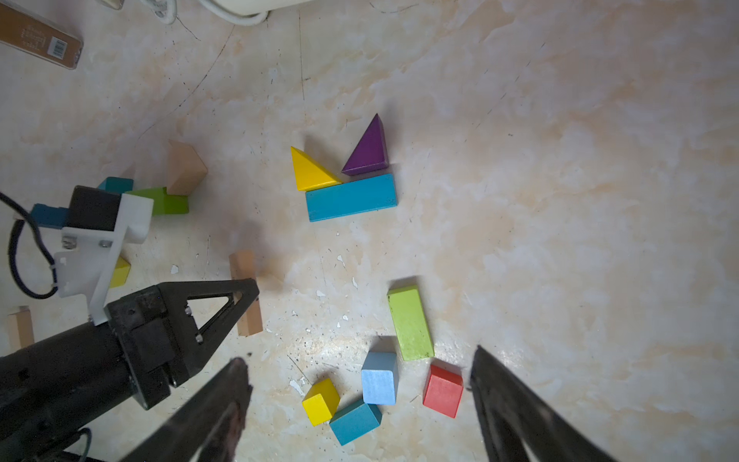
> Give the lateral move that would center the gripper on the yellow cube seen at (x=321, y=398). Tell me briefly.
I'd say 4 cm left.
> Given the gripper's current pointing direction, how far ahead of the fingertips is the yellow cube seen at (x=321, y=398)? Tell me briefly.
Close to 10 cm.
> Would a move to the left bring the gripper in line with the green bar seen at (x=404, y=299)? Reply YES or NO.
NO
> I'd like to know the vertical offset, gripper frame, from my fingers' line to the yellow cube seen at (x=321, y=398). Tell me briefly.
Go 17 cm down.
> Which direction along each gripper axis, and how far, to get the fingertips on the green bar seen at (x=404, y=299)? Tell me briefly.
It's 4 cm right, 8 cm down and 13 cm forward.
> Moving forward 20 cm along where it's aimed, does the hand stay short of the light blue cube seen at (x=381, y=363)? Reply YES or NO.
NO
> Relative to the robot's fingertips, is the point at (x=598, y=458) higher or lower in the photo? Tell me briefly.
The point at (x=598, y=458) is lower in the photo.
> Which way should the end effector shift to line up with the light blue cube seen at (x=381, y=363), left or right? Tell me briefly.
Easy: right.
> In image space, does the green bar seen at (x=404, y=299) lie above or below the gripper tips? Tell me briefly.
The green bar seen at (x=404, y=299) appears above the gripper tips in the image.
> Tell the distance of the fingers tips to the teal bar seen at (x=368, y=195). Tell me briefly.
17 cm in a straight line.
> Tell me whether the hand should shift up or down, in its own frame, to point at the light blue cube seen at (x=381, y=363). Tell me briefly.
Move down.
